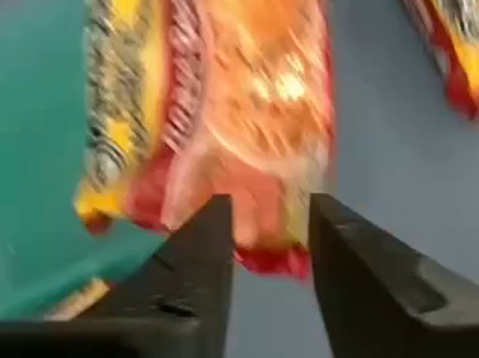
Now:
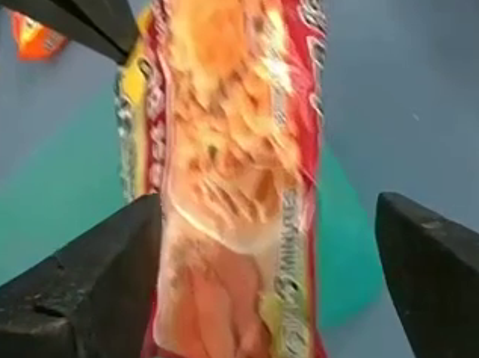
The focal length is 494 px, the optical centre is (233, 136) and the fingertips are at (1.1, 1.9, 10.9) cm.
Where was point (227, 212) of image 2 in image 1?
[261, 144]
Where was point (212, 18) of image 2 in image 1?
out of view
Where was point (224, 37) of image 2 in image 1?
[274, 12]
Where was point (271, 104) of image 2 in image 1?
[308, 75]
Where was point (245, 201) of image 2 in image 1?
[278, 139]
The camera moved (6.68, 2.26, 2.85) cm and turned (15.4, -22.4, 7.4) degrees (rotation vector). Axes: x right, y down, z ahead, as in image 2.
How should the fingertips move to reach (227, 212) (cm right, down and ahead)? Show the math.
In image 1: (261, 144)
Lens distortion: small
With the camera's turn undone = (261, 144) rotated by (-15.4, 22.4, -7.4) degrees = (488, 272)
Parallax in x = 488 - 227 = 261 px
Pixels from centre = 488 - 233 = 255 px
Depth = (focal length × move right - pixels from centre × move ahead) / parallax = (494 × 6.68 - 255 × 2.85) / 261 = (3299.92 - 726.75) / 261 = 2573.17 / 261 = 9.9 cm
Right of the camera = (x - centre x) × depth / focal length = (227 - 233) × 9.9 / 494 = -0.1 cm
Down from the camera = (y - centre y) × depth / focal length = (212 - 136) × 9.9 / 494 = 1.5 cm
Offset = (right, down, depth) - fingertips = (-0.1, 1.5, 9.9) - (1.1, 1.9, 10.9) = (-1.2, -0.4, -1.0) cm
Would closing now pinch that exact spot? yes
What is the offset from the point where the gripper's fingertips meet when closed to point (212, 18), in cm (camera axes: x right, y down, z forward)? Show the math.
In image 1: out of view, so can't triangulate
Depth ≈ 11.8 cm
Right of the camera = (x - centre x) × depth / focal length = (212 - 233) × 11.8 / 494 = -0.5 cm
Down from the camera = (y - centre y) × depth / focal length = (18 - 136) × 11.8 / 494 = -2.8 cm
Offset = (right, down, depth) - fingertips = (-0.5, -2.8, 11.8) - (1.1, 1.9, 10.9) = (-1.6, -4.7, 0.9) cm
Would closing now pinch that exact spot? no
